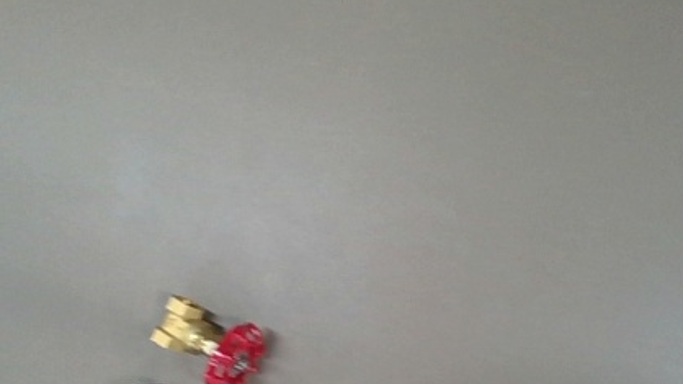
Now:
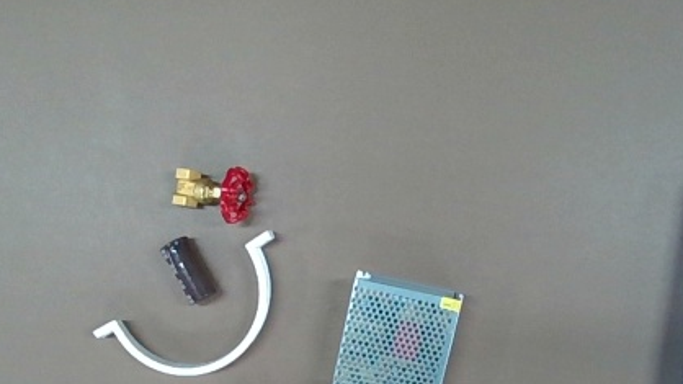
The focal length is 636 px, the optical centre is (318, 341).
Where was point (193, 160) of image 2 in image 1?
[200, 289]
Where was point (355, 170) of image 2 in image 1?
[406, 374]
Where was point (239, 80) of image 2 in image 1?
[292, 208]
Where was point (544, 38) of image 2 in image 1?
out of view
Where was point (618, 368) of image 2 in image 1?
out of view
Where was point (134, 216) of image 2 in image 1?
[106, 332]
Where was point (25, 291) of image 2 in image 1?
out of view
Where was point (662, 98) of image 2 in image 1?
out of view
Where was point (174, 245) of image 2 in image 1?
out of view
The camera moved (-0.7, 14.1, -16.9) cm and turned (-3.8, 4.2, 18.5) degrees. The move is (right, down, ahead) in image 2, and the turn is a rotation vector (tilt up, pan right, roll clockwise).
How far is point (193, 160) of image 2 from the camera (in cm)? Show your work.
Match in image 1: (200, 289)
Lens distortion: small
Corrected for the turn = (200, 289) rotated by (3.8, -4.2, -18.5) degrees = (133, 294)
Parallax in y = 294 − 160 = 134 px
Pixels from centre = 294 − 341 = -47 px
Depth = (focal length × move down − pixels from centre × move ahead) / parallax = (636 × 14.1 − (-47) × (-16.9)) / 134 = (8967.6 − 794.3) / 134 = 8173.3 / 134 = 61.0 cm
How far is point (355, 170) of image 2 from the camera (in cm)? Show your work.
Match in image 1: (406, 374)
Lens distortion: small
Corrected for the turn = (406, 374) rotated by (3.8, -4.2, -18.5) degrees = (359, 310)
Parallax in y = 310 − 170 = 140 px
Pixels from centre = 310 − 341 = -31 px
Depth = (focal length × move down − pixels from centre × move ahead) / parallax = (636 × 14.1 − (-31) × (-16.9)) / 140 = (8967.6 − 523.9) / 140 = 8443.7 / 140 = 60.3 cm
